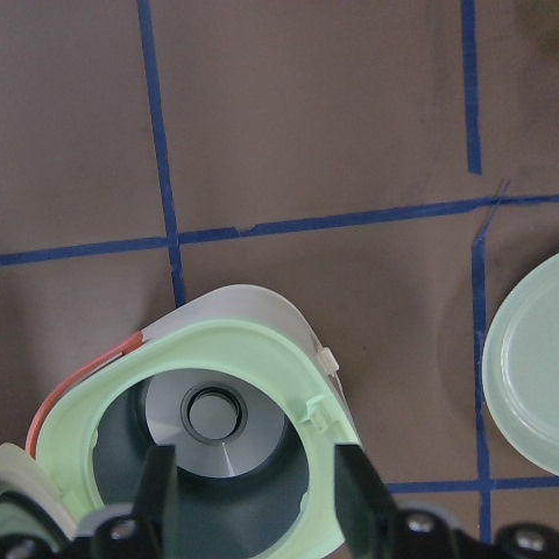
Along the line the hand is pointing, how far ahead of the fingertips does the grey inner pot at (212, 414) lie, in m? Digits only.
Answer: 0.258
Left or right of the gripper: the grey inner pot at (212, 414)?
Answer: left
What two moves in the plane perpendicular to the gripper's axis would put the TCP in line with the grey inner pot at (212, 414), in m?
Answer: left 0.015 / down 0.072
